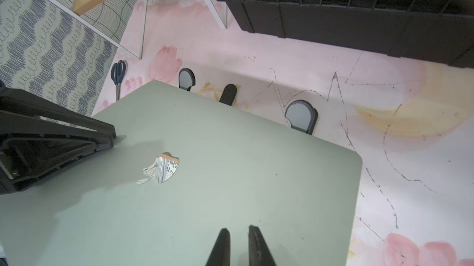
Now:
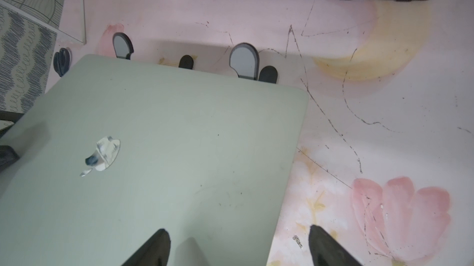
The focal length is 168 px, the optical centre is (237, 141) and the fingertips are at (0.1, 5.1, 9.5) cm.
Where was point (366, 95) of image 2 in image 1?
[408, 151]
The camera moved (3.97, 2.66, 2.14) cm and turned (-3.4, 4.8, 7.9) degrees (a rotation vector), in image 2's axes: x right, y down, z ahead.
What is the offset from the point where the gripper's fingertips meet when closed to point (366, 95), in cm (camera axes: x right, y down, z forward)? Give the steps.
In image 1: (408, 151)
Lens distortion: small, but non-square pixels can throw off triangulation
Depth by eye ≈ 23.3 cm
Right of the camera ≈ 17.9 cm
Down from the camera ≈ -6.0 cm
From the fingertips = (right, down, depth) - fingertips = (17.9, -6.0, 23.3) - (0.1, 5.1, 9.5) = (17.8, -11.1, 13.8) cm
Would closing now pinch that exact spot? no
